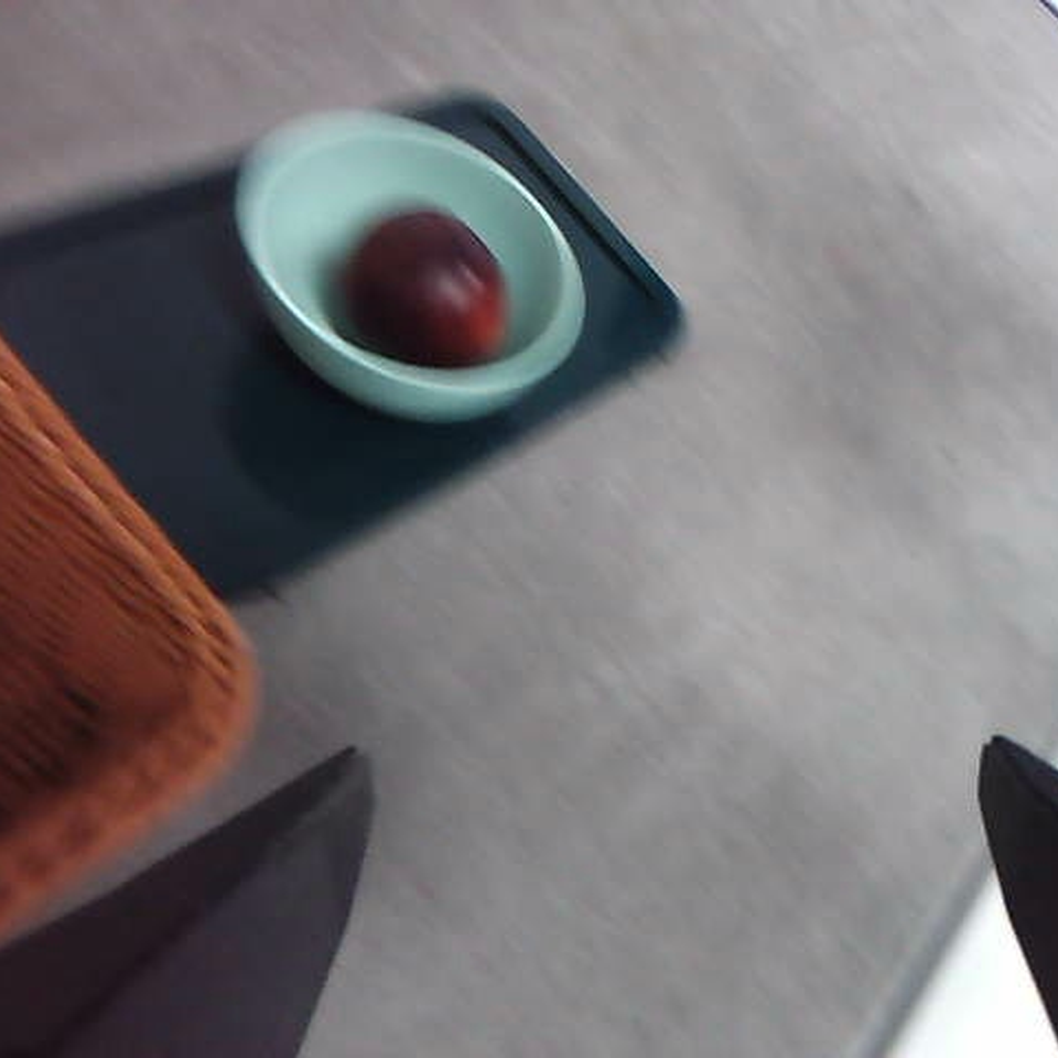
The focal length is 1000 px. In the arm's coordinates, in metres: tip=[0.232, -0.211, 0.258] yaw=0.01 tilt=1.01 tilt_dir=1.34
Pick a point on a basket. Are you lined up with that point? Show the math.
Basket: pixel (102, 662)
Going straight down, the gripper lands at: (406, 1043)
Offset right in the picture ≈ -0.106 m
Offset up in the picture ≈ 0.089 m
Picture right, in the arm's axes = (cos(yaw), sin(yaw)) = (cos(0.01), sin(0.01)) = (1.000, 0.010)
Picture up, in the arm's axes = (-sin(yaw), cos(yaw)) = (-0.010, 1.000)
Move = offset right × picture right + offset up × picture up = -0.106 × (1.000, 0.010) + 0.089 × (-0.010, 1.000) = (-0.107, 0.088) m
Target = tip + move = (0.232, -0.211) + (-0.107, 0.088) = (0.125, -0.123) m
Distance to move = √((-0.107)² + 0.088²) = 0.139 m
Lined up (within 0.02 m)? 0.139 ≥ 0.02, so no
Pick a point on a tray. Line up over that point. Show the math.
Tray: pixel (122, 298)
Going straight down, the gripper lands at: (406, 1043)
Offset right in the picture ≈ -0.145 m
Offset up in the picture ≈ 0.240 m
Picture right, in the arm's axes = (cos(yaw), sin(yaw)) = (cos(0.01), sin(0.01)) = (1.000, 0.010)
Picture up, in the arm's axes = (-sin(yaw), cos(yaw)) = (-0.010, 1.000)
Move = offset right × picture right + offset up × picture up = -0.145 × (1.000, 0.010) + 0.240 × (-0.010, 1.000) = (-0.147, 0.239) m
Target = tip + move = (0.232, -0.211) + (-0.147, 0.239) = (0.085, 0.028) m
Distance to move = √((-0.147)² + 0.239²) = 0.281 m
Lined up to begin with (within 0.02 m)? 0.281 ≥ 0.02, so no
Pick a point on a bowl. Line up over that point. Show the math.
Bowl: pixel (338, 170)
Going straight down, the gripper lands at: (406, 1043)
Offset right in the picture ≈ -0.081 m
Offset up in the picture ≈ 0.300 m
Picture right, in the arm's axes = (cos(yaw), sin(yaw)) = (cos(0.01), sin(0.01)) = (1.000, 0.010)
Picture up, in the arm's axes = (-sin(yaw), cos(yaw)) = (-0.010, 1.000)
Move = offset right × picture right + offset up × picture up = -0.081 × (1.000, 0.010) + 0.300 × (-0.010, 1.000) = (-0.084, 0.299) m
Target = tip + move = (0.232, -0.211) + (-0.084, 0.299) = (0.148, 0.088) m
Distance to move = √((-0.084)² + 0.299²) = 0.311 m
Lined up to begin with (within 0.02 m)? 0.311 ≥ 0.02, so no
